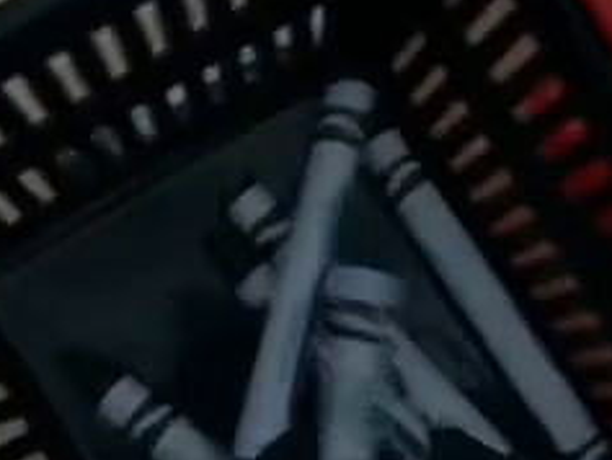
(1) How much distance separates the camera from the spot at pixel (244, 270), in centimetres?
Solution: The spot at pixel (244, 270) sits about 15.4 centimetres away.
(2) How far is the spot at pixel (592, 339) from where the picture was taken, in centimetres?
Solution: 14.2 centimetres, roughly.
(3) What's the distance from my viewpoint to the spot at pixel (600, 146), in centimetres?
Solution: The spot at pixel (600, 146) sits about 11.7 centimetres away.
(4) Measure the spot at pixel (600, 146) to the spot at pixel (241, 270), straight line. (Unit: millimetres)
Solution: Close to 67 millimetres.
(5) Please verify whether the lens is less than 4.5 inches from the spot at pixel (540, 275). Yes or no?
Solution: No.
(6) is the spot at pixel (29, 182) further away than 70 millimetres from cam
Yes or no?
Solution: Yes.
